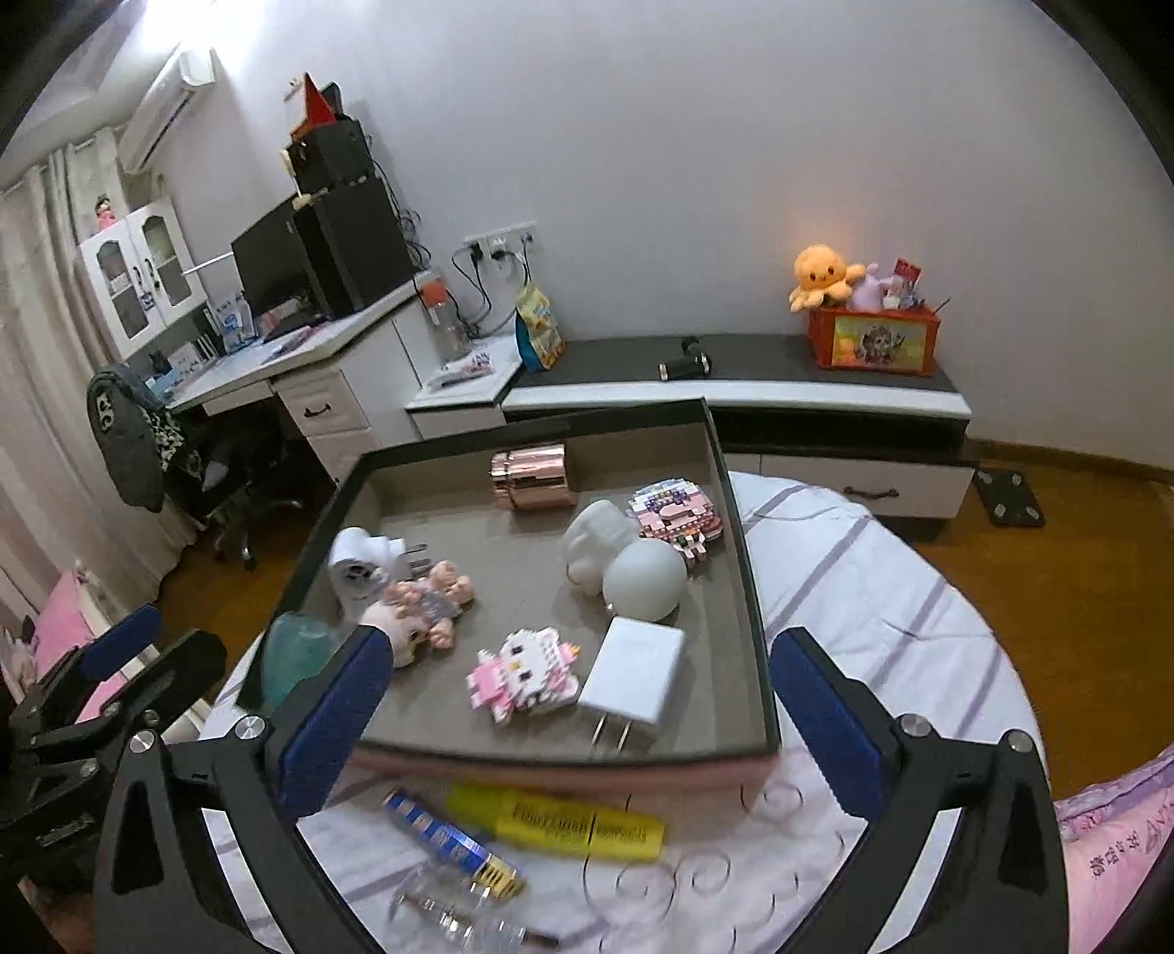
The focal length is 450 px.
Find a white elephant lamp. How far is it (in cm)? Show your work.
Location: (632, 562)
Opposite edges: (570, 527), (677, 604)
Span in the image = sqrt((677 - 570)^2 + (604 - 527)^2) = 132 px
Physical span: about 6.8 cm
Depth = focal length * physical span / span in the image = 450 * 6.8 / 132 = 23.2 cm
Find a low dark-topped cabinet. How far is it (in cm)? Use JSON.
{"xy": [734, 368], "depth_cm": 101.8}
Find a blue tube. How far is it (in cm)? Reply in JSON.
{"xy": [448, 837], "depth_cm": 16.0}
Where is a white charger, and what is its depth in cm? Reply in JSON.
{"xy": [635, 676], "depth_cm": 19.8}
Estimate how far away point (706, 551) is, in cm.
26.7
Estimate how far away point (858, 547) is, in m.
0.240
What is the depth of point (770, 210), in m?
0.902
